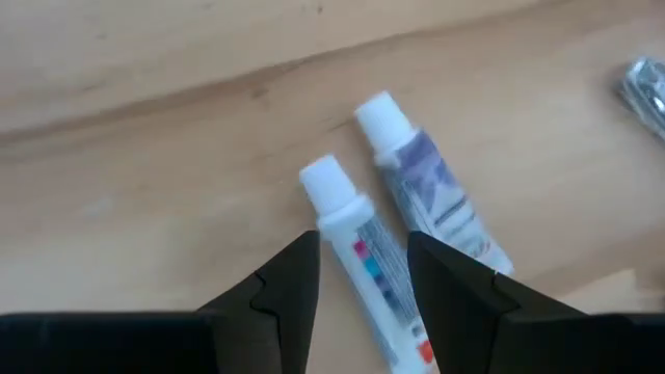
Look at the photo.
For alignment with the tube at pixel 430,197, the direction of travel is right.
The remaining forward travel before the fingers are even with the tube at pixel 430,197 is 2.7cm.
